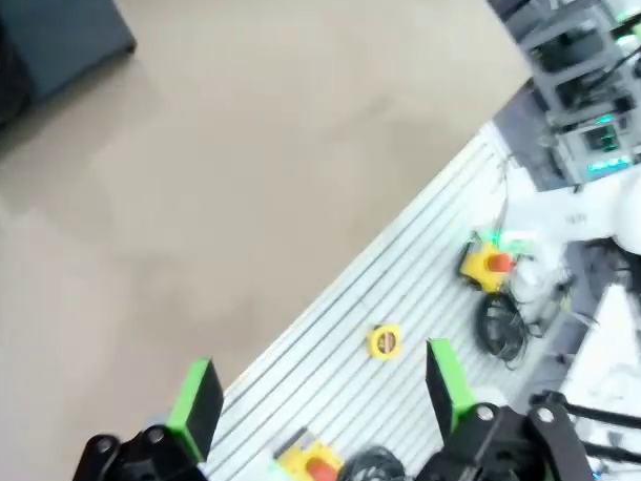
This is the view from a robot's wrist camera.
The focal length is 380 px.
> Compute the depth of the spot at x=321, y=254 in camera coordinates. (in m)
0.465 m
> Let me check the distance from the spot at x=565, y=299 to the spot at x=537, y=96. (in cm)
189.3 cm
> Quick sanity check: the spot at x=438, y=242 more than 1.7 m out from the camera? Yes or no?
No
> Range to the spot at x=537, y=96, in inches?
84.3 in
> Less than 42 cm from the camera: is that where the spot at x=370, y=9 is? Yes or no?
No
